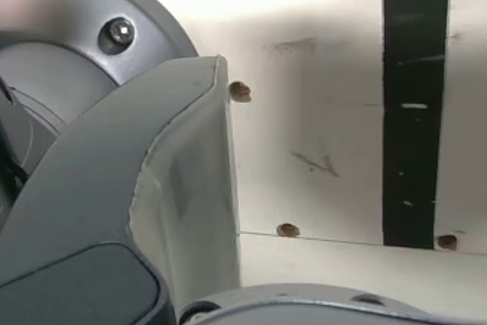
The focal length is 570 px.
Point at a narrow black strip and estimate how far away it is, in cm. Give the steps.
Pixel: (416, 44)
Opposite edges: (383, 48), (445, 51)
Apparent size = √((445 − 383)² + (51 − 48)²) = 62 px
True size ≈ 2.0 cm
Distance from the camera = focal length × true size / apparent size = 570 × 2.0 / 62 = 18.4 cm
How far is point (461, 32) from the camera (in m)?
0.179
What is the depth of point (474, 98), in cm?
19.0
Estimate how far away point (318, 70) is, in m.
0.199
